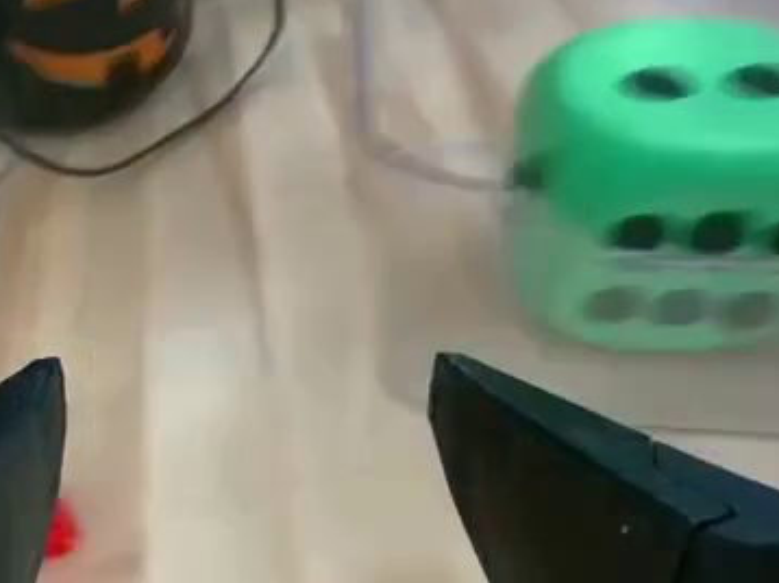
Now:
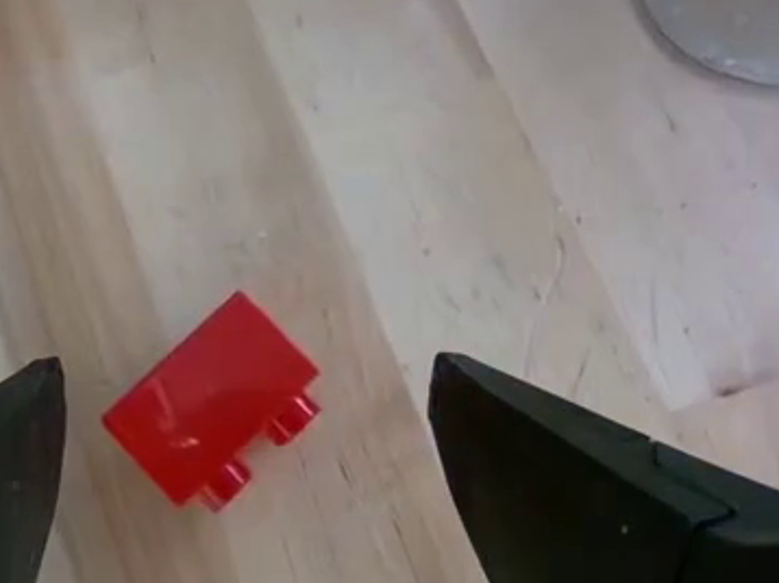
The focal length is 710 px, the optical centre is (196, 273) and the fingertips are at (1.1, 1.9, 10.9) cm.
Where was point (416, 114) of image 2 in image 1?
[218, 390]
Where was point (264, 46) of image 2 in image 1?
[143, 338]
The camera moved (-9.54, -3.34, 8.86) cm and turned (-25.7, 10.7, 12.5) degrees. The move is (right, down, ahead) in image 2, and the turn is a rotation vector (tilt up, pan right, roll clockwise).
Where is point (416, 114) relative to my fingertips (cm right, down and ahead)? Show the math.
Match in image 1: (218, 390)
Lens distortion: small
With the camera's turn undone = (218, 390) rotated by (25.7, -10.7, -12.5) degrees = (72, 73)
Shift in x = 72 - 416 = -344 px
Pixels from centre = 72 - 196 = -124 px
Depth = (focal length × move right - pixels from centre × move ahead) / shift = (710 × (-9.54) - (-124) × 8.86) / (-344) = (-6773.4 - (-1098.64)) / (-344) = -5674.76 / (-344) = 16.5 cm
Right of the camera = (x - centre x) × depth / focal length = (416 - 196) × 16.5 / 710 = 5.1 cm
Down from the camera = (y - centre y) × depth / focal length = (114 - 273) × 16.5 / 710 = -3.7 cm
Offset = (right, down, depth) - fingertips = (5.1, -3.7, 16.5) - (1.1, 1.9, 10.9) = (4.0, -5.6, 5.6) cm
Between the fingers? no
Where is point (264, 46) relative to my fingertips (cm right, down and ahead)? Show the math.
Match in image 1: (143, 338)
Lens distortion: small
With the camera's turn undone = (143, 338) rotated by (25.7, -10.7, -12.5) degrees = (-23, 34)
Shift in x = -23 - 264 = -287 px
Pixels from centre = -23 - 196 = -219 px
Depth = (focal length × move right - pixels from centre × move ahead) / shift = (710 × (-9.54) - (-219) × 8.86) / (-287) = (-6773.4 - (-1940.34)) / (-287) = -4833.06 / (-287) = 16.8 cm
Right of the camera = (x - centre x) × depth / focal length = (264 - 196) × 16.8 / 710 = 1.6 cm
Down from the camera = (y - centre y) × depth / focal length = (46 - 273) × 16.8 / 710 = -5.4 cm
Offset = (right, down, depth) - fingertips = (1.6, -5.4, 16.8) - (1.1, 1.9, 10.9) = (0.5, -7.3, 5.9) cm
Between the fingers? no
